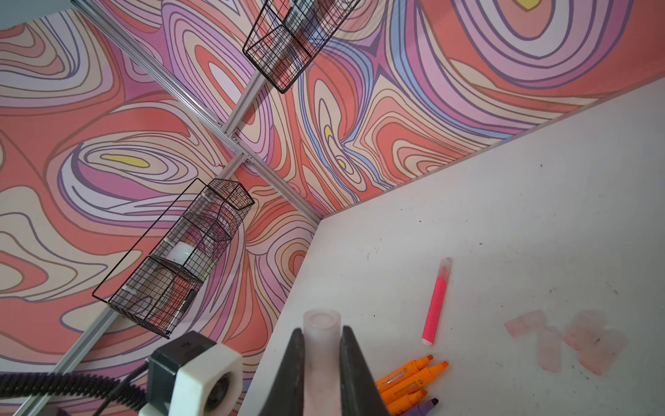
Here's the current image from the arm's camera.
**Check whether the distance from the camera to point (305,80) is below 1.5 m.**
Yes.

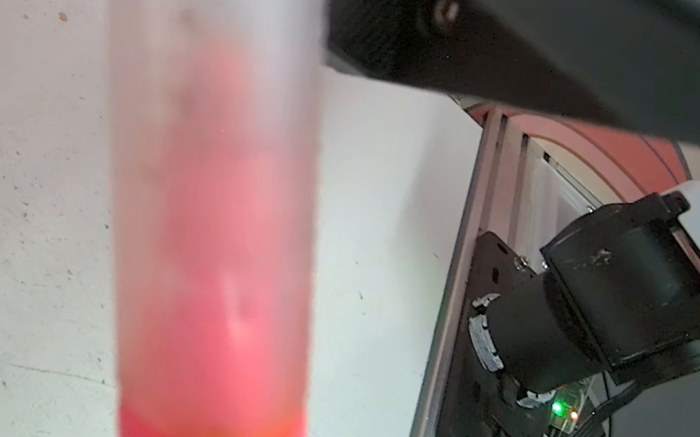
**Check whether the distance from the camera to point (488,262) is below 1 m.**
Yes.

